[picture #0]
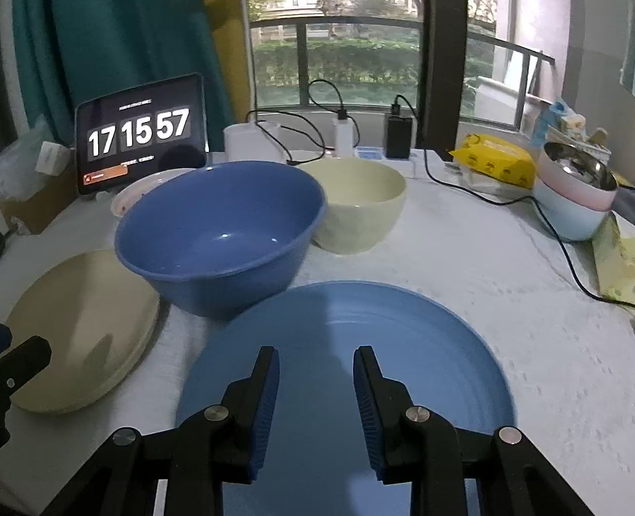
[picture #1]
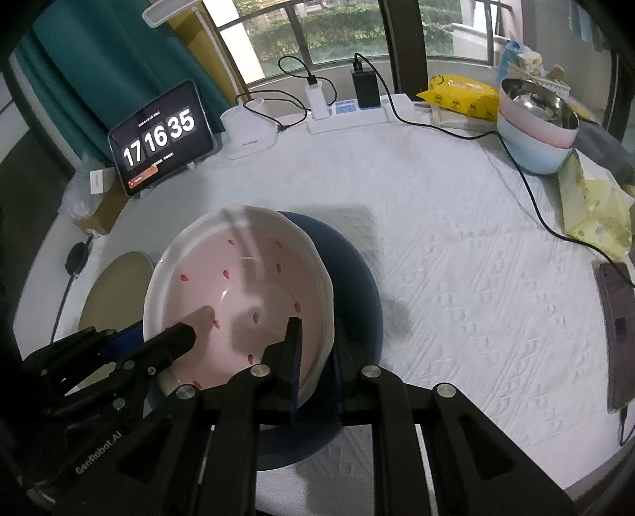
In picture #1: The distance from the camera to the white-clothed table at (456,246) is 204mm.
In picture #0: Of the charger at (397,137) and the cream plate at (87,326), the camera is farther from the charger.
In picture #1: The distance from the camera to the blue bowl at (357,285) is 125mm.
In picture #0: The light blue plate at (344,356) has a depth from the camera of 203mm.
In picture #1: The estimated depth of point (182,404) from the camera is 58mm.
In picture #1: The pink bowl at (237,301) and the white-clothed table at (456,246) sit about 197mm from each other.
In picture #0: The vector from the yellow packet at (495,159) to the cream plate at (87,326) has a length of 552mm.
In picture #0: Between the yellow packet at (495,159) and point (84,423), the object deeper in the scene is the yellow packet at (495,159).
